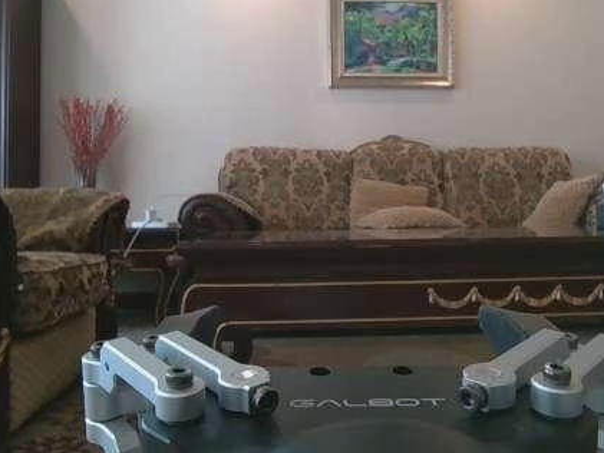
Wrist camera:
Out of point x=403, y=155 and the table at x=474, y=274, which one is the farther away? point x=403, y=155
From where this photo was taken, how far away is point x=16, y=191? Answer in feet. I'd estimate 6.9 ft.
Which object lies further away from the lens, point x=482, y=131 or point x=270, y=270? The farther one is point x=482, y=131.
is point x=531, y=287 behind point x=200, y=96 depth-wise No.
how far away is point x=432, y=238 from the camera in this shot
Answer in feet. Maybe 4.6 ft.
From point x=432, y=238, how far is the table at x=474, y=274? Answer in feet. Around 0.5 ft, point to point.
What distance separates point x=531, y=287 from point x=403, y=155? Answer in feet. I get 6.4 ft.
